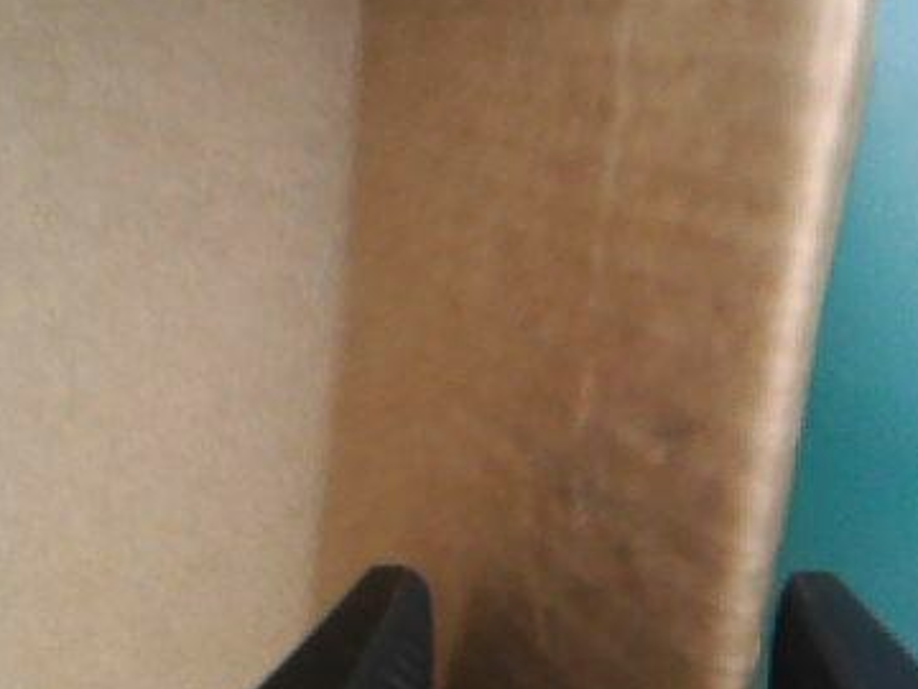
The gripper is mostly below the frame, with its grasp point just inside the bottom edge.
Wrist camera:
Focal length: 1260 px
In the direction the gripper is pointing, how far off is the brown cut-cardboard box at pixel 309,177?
Roughly 9.3 centimetres.
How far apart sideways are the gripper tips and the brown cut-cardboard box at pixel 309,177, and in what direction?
4.6 centimetres to the left.
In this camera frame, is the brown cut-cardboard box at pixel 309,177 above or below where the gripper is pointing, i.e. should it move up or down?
Up.
